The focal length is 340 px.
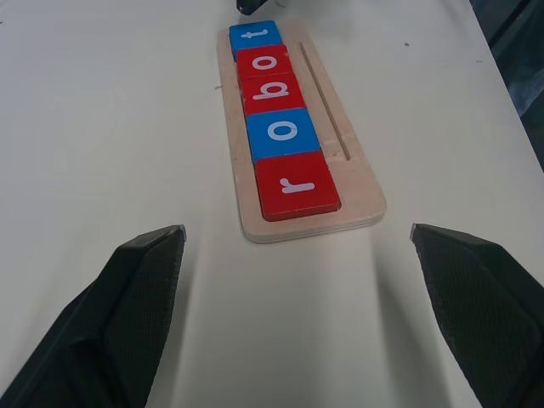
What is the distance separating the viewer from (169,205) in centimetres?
14.9

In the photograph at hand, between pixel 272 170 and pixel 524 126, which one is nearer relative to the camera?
pixel 272 170

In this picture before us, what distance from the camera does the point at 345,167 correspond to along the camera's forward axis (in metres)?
0.149

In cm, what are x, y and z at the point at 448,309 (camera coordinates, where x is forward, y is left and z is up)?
(8.4, -4.5, -2.6)

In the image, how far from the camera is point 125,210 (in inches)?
5.87

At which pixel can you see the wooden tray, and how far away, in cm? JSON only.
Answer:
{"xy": [340, 127], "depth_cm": 16.4}

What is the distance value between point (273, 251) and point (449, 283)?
0.217 ft

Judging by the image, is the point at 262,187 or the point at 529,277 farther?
the point at 262,187

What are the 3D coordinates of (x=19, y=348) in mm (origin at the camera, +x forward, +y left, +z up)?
(118, 90, -51)

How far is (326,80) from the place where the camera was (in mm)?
188

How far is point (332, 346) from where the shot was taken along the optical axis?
11.2 cm

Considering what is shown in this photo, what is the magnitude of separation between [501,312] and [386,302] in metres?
0.055

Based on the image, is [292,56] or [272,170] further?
[292,56]

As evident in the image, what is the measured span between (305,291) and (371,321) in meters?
0.025

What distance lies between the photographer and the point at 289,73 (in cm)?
18.5

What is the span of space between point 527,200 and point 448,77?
89 mm

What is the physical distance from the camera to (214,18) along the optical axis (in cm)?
24.7

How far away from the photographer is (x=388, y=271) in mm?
126
